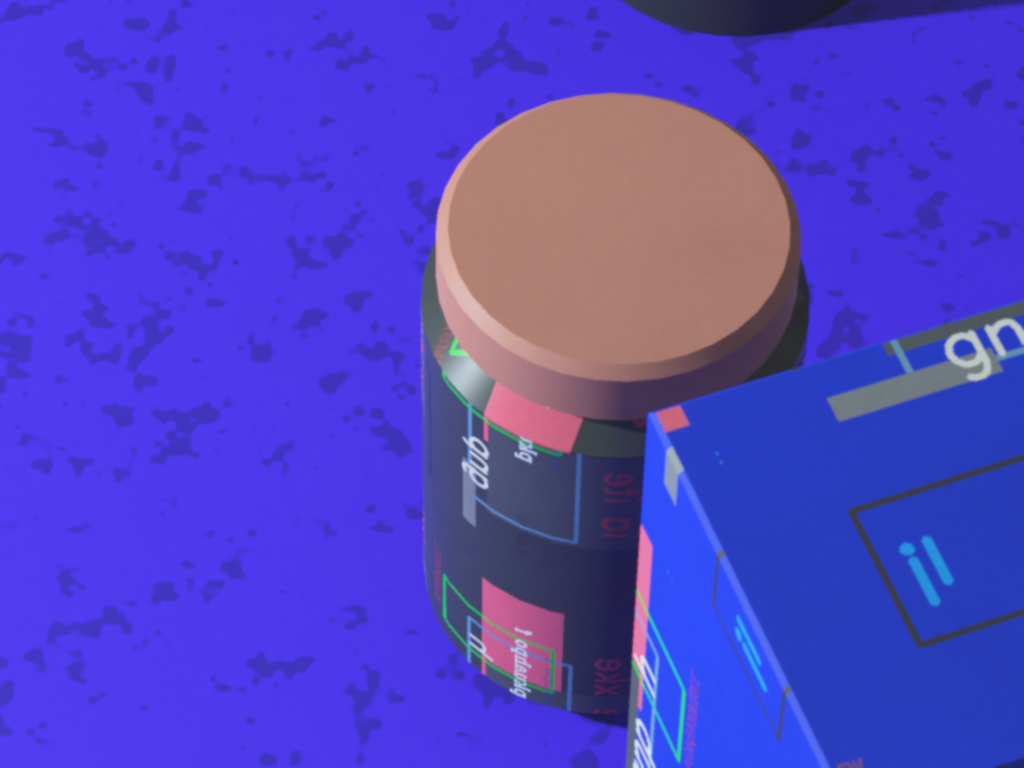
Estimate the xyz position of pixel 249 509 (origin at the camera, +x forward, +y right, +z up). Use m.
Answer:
(0.801, -0.050, -0.024)

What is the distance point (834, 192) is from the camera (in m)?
0.848

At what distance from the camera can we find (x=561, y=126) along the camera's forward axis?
0.718 meters

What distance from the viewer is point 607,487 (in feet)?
2.328

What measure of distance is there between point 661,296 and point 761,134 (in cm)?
16.6

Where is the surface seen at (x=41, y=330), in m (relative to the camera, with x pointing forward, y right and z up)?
(0.826, -0.092, 0.011)

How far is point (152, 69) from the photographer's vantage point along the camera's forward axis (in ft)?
2.839

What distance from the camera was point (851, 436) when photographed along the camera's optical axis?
0.567m

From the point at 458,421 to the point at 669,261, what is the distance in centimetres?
4.7

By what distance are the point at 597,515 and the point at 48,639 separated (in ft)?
0.407

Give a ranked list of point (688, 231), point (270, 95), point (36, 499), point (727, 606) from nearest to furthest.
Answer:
point (727, 606), point (688, 231), point (36, 499), point (270, 95)

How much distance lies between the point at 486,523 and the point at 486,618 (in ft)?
0.099

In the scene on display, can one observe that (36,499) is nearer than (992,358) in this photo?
No

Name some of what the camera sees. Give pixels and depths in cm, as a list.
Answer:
- jar [568,359]: 68.9 cm

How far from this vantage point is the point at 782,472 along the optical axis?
563 millimetres

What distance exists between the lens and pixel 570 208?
70.8cm

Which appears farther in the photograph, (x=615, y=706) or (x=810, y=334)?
(x=810, y=334)

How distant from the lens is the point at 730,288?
698mm
